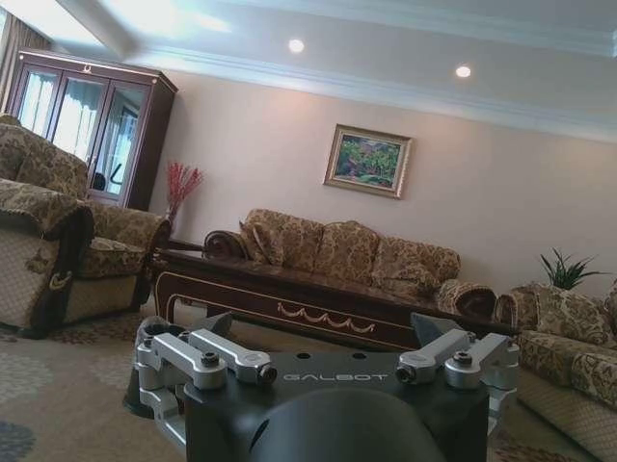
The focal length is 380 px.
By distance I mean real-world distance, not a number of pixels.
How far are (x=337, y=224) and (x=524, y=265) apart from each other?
187.6 cm

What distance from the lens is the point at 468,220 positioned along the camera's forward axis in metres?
3.761

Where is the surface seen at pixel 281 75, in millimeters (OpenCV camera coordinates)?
(-232, -1699, 4040)

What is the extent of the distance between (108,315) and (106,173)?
1999 mm

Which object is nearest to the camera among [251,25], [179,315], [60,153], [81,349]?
[81,349]

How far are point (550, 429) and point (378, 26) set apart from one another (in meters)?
3.006

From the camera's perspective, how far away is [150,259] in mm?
2531

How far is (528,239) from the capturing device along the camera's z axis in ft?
12.108

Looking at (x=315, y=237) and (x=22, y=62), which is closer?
(x=315, y=237)

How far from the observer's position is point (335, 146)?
3.931m

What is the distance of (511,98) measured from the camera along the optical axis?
3687 mm

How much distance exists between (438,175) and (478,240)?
758mm

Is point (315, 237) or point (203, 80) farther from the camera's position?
point (203, 80)

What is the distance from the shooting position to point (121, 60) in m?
4.204

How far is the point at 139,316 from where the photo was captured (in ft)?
8.103

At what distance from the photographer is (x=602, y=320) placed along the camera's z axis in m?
2.259

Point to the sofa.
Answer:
[347, 255]

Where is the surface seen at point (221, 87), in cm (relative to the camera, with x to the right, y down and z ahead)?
(-89.8, -160.2, 410.6)
